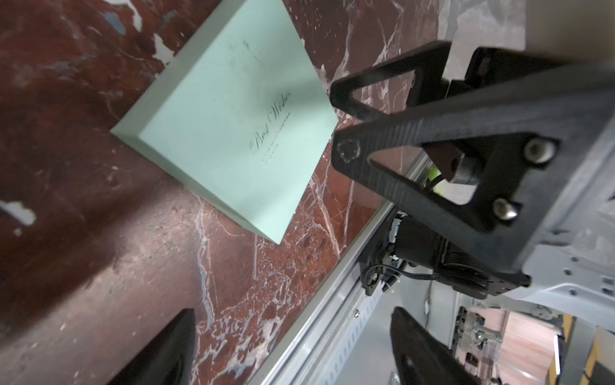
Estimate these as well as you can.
(1) What distance separates pixel x=37, y=318 from the camera? I need it in centimetres.
Solution: 9.2
(2) What depth would a depth sensor at the camera report for the box at x=231, y=116? I need it in centimetres.
Solution: 10.5
(3) So which is further, pixel x=200, y=341 or pixel x=418, y=202?
Solution: pixel x=200, y=341
(4) What's the distance from my viewpoint to pixel x=230, y=97? I need it in centimetres.
Solution: 10.3
(5) From the camera, how far is pixel x=13, y=9? I need it in centimetres.
Solution: 7.3
(6) Could you work out the distance between pixel x=418, y=202 and pixel x=13, y=9? I need it in centimetres.
Solution: 15.7
